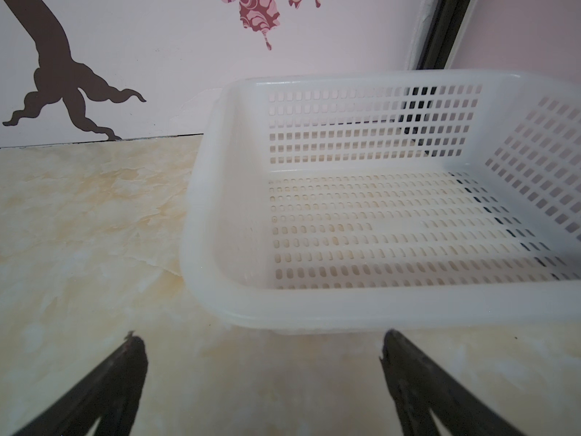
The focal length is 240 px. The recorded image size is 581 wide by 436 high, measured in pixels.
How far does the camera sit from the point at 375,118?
30.6 cm

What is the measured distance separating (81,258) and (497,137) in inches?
18.67

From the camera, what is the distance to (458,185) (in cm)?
31.0

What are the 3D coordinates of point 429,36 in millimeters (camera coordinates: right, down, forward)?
(223, -278, 414)

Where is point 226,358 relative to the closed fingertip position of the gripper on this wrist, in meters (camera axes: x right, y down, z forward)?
(-0.034, 0.046, 0.075)

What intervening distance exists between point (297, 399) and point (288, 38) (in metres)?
0.449

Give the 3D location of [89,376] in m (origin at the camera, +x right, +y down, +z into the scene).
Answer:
(-0.060, 0.044, 0.068)

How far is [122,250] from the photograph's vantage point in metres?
0.231

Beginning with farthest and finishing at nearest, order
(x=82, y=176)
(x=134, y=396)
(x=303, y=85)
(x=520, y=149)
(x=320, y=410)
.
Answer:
(x=82, y=176) > (x=520, y=149) > (x=303, y=85) > (x=320, y=410) > (x=134, y=396)

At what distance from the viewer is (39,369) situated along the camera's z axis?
6.20 inches

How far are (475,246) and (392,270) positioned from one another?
0.088m

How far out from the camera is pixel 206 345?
0.176 meters

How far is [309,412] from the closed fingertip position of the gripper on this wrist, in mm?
89

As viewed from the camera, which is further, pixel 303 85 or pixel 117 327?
pixel 303 85

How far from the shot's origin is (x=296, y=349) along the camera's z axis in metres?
0.178

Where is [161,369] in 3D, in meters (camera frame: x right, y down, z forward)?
(-0.090, 0.098, 0.163)

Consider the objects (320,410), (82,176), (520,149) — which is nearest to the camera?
(320,410)

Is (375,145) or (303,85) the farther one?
(375,145)

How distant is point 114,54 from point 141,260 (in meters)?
0.343

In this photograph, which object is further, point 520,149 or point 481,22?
point 481,22

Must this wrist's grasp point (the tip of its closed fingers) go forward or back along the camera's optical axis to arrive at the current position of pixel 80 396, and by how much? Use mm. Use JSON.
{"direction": "back", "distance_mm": 34}

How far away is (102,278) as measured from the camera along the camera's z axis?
20.8cm

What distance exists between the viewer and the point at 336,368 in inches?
6.76

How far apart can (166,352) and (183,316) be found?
0.026 metres

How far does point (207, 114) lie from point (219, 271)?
16.18 inches

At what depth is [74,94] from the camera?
374 mm

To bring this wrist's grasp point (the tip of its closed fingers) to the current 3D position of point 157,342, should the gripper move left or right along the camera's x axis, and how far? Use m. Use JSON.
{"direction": "left", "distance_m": 0.088}
